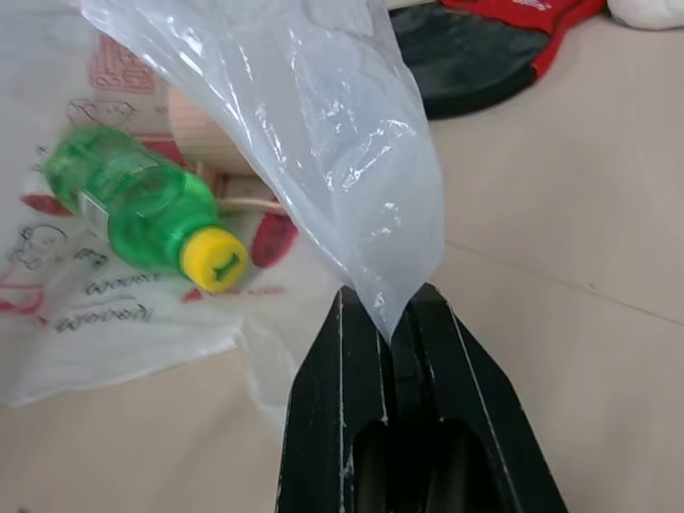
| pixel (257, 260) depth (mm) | 224 |
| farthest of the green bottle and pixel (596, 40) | pixel (596, 40) |
